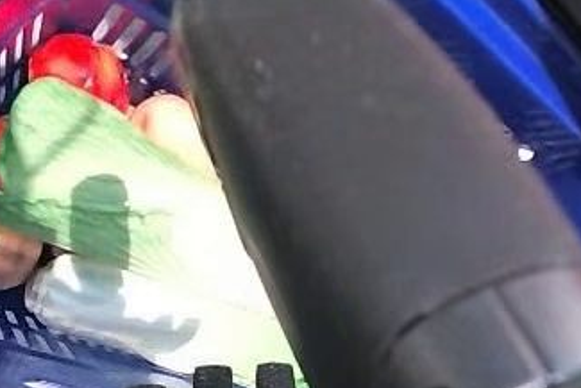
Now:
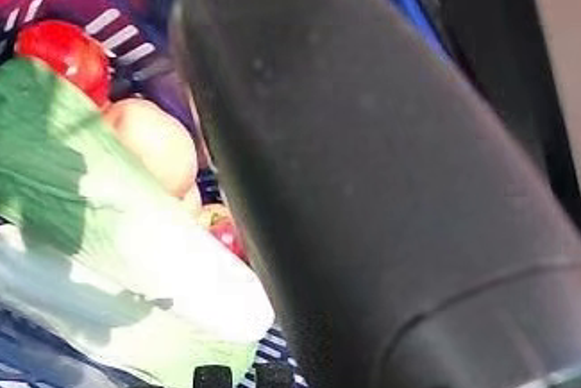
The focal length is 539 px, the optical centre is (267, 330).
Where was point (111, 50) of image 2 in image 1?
[123, 52]
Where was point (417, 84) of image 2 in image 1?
on the gripper
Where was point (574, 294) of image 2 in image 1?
on the gripper
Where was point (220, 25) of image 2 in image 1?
on the gripper
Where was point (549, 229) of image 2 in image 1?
on the gripper
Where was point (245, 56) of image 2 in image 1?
on the gripper
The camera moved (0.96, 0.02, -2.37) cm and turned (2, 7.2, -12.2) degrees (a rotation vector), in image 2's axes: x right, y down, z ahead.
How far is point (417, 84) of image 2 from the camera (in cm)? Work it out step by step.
Same point in image 1: it moves with the camera, so can't triangulate
Estimated depth ≈ 7.1 cm
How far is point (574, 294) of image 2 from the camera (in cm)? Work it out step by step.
Same point in image 1: it moves with the camera, so can't triangulate
Estimated depth ≈ 5.7 cm
